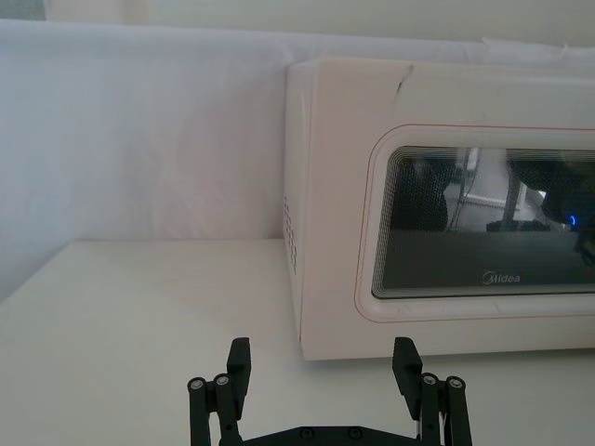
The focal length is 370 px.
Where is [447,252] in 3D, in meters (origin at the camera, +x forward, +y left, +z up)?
(0.297, -0.119, -0.023)

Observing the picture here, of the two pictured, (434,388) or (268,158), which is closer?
(434,388)

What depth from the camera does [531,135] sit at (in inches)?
10.12

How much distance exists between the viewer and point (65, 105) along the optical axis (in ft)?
1.566

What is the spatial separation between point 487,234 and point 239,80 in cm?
36.0

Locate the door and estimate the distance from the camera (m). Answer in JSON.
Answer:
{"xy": [484, 307], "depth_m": 0.311}

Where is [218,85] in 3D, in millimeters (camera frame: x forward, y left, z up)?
(487, 109, 182)

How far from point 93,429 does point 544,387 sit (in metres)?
0.373

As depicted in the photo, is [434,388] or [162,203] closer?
[434,388]

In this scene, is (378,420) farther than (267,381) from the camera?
No

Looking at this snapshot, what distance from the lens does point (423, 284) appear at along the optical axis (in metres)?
0.303

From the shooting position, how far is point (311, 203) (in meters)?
0.265

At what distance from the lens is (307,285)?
0.293 metres

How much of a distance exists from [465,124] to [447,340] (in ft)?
0.599

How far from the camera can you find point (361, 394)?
0.319m

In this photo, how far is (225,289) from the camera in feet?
1.467

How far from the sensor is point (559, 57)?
52.2cm

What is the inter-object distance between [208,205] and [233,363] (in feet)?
1.363
